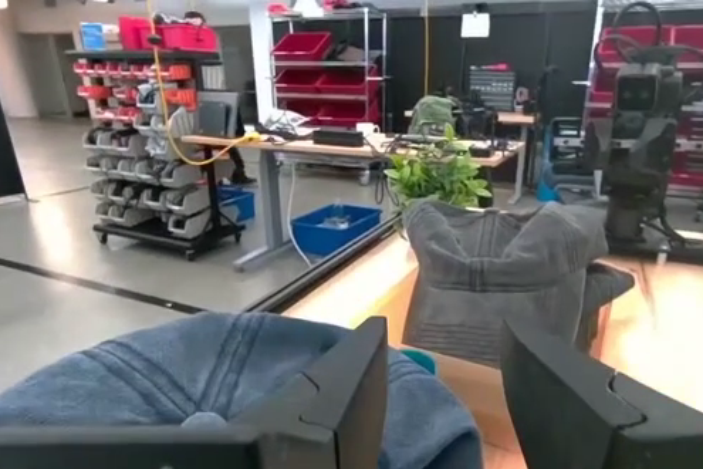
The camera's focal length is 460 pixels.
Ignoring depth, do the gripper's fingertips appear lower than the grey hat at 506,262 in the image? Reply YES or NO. YES.
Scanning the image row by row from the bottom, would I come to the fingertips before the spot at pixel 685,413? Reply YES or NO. NO.
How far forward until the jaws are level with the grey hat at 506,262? 265 mm.
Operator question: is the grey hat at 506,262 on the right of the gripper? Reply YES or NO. YES.
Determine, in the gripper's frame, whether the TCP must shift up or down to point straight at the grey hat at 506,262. Down.
